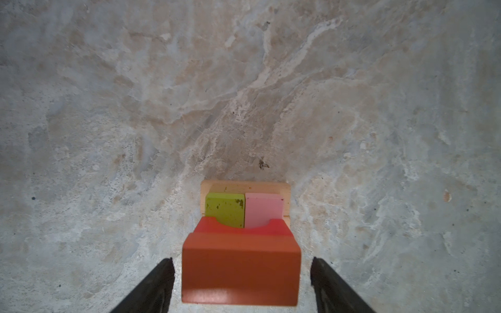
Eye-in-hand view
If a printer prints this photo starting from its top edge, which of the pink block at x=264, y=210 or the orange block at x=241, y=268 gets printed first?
the pink block
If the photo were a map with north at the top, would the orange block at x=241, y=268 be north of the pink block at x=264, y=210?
no
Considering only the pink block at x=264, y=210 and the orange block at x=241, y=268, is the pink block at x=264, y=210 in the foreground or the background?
the background
